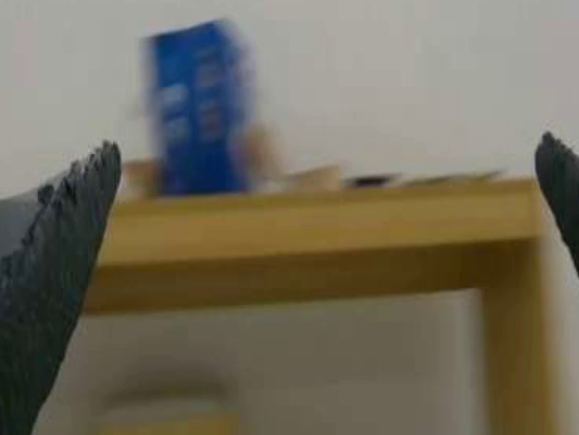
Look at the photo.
What's the range from the camera to the surface at (469, 203)? Reply in plain English.
Answer:
The camera is separated from the surface at (469, 203) by 115.8 cm.
Tell me if the surface at (473, 192) is beyond 200 cm from the camera.
Answer:
no
Please compare the surface at (68, 110) and the surface at (230, 100) and say which is nearer to the camera. Reply in plain English.
Answer:
The surface at (68, 110) and the surface at (230, 100) differ in depth, and the closer of them is the surface at (230, 100).
what is distance of the surface at (485, 227) to the camera
Reply in plain English.
Answer:
The depth of the surface at (485, 227) is 115.7 cm.
For this image, determine the depth of the surface at (514, 224). Reply in plain English.
Answer:
Relative to the camera, the surface at (514, 224) sits at a depth of 115.0 cm.
how far the surface at (485, 227) from the surface at (265, 425)
Reply in plain English.
Answer:
The straight-line distance between the surface at (485, 227) and the surface at (265, 425) is 76.9 cm.
